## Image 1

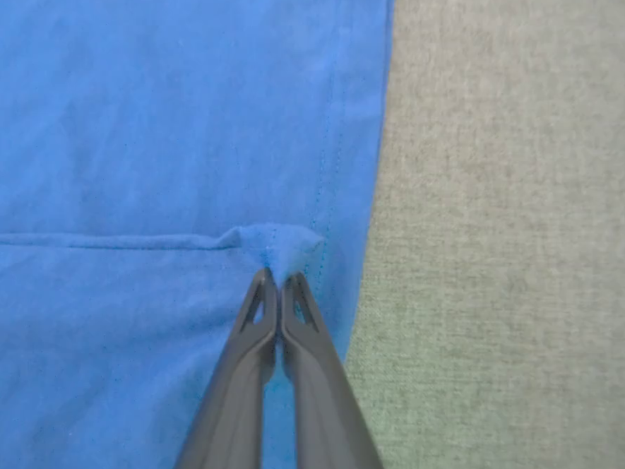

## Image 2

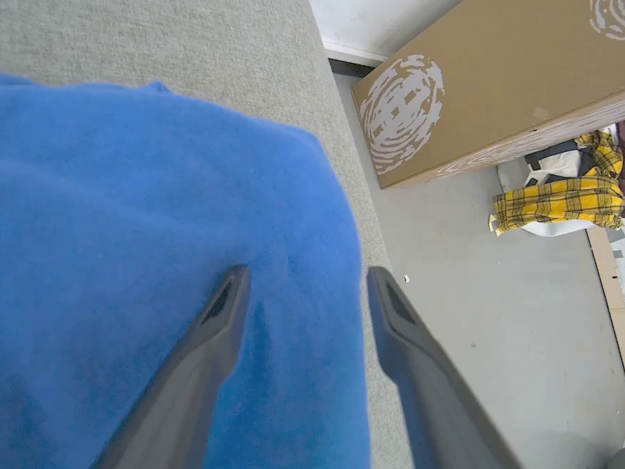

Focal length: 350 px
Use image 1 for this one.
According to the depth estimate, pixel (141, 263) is 10.7 centimeters from the camera.
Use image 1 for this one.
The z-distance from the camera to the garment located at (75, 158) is 11.2 centimeters.
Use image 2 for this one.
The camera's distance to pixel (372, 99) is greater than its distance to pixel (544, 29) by 25.3 centimeters.
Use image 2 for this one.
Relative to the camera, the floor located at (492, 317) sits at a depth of 90.3 centimeters.
